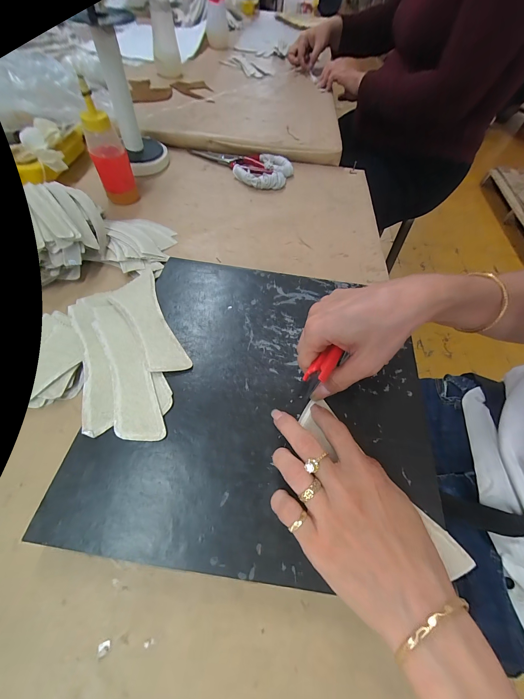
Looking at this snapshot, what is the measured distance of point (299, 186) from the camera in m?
0.511

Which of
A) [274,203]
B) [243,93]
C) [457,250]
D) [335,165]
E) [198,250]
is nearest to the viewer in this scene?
[198,250]

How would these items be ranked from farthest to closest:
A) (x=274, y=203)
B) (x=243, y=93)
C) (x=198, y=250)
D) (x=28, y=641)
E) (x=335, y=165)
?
(x=243, y=93) → (x=335, y=165) → (x=274, y=203) → (x=198, y=250) → (x=28, y=641)

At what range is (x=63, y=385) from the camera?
25.8 cm

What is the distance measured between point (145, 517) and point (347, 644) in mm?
170

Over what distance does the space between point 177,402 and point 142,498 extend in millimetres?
78

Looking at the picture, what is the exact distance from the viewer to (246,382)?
0.261 metres

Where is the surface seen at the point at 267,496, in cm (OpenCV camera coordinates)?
(0.4, 11.7, 20.9)

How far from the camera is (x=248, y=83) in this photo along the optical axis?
2.423 ft

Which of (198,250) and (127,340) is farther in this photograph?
(198,250)

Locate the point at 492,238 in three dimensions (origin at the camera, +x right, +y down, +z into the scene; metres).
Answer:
(1.459, -0.701, 1.672)

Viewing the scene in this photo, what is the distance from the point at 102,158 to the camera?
1.261 ft

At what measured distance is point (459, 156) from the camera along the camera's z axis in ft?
2.315

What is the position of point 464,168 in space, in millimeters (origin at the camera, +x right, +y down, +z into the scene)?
(567, -508, 740)

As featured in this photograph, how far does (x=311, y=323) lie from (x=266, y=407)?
0.089 meters

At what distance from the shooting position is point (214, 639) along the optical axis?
0.184m

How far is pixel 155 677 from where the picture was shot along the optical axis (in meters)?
0.173

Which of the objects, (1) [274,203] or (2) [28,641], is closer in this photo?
(2) [28,641]

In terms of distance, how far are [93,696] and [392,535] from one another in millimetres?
214

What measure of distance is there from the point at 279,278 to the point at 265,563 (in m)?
0.287

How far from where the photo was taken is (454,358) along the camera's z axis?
0.440m

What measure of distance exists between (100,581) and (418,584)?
215mm
